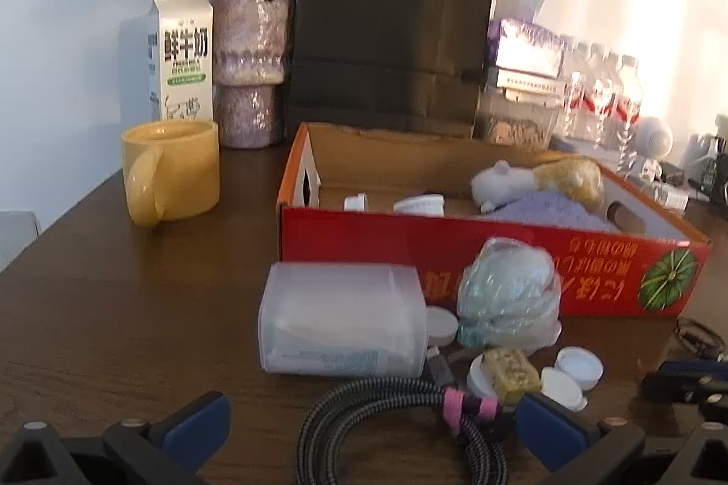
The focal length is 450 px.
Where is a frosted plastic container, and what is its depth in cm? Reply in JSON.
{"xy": [329, 319], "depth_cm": 21.5}
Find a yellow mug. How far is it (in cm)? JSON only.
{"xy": [171, 158], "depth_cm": 34.8}
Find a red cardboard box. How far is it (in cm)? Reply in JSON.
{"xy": [610, 272], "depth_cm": 28.6}
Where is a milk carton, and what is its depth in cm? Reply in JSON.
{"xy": [181, 17], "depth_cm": 44.2}
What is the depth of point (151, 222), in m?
0.340
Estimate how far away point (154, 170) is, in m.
0.322
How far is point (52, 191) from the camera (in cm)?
70.6
